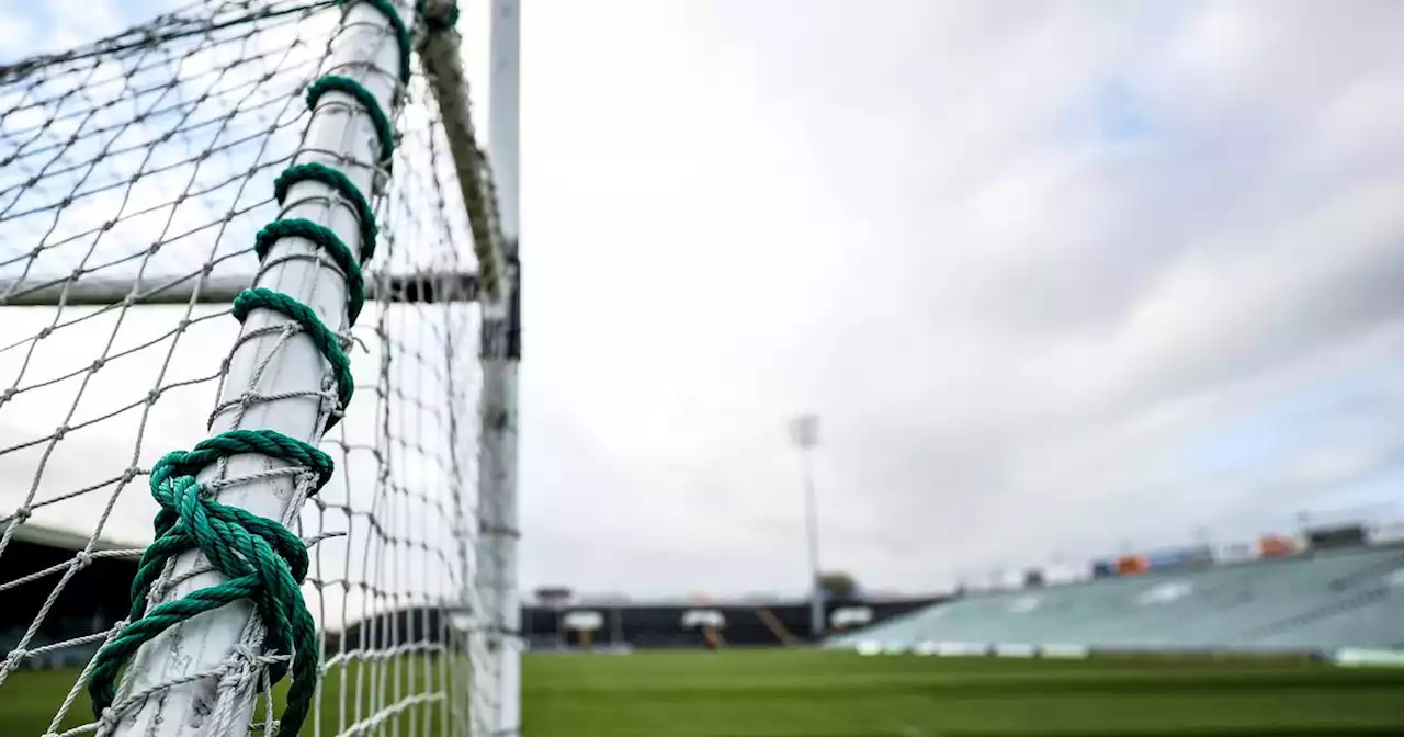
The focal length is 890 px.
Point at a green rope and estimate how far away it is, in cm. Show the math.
Position in the image: (231, 556)
Endpoints: (246, 430), (282, 730)
Apparent span = √((282 − 246)² + (730 − 430)²) = 302 px
Physical span ≈ 20.0 cm
Distance = focal length × physical span ÷ apparent span = 890 × 20.0 ÷ 302 = 58.9 cm
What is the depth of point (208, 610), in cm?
57.5
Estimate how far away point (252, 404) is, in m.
0.676
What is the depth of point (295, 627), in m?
0.600
